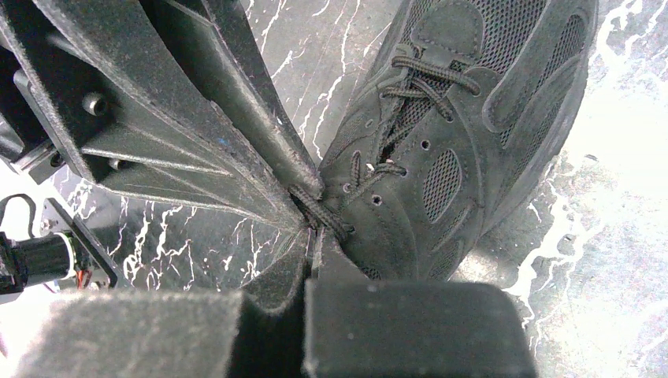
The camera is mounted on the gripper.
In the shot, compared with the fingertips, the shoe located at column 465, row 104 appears higher.
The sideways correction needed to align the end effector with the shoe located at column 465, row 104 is 6.2 cm to the right.
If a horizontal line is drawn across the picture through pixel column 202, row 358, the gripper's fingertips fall above it.
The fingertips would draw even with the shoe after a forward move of 3.4 cm.
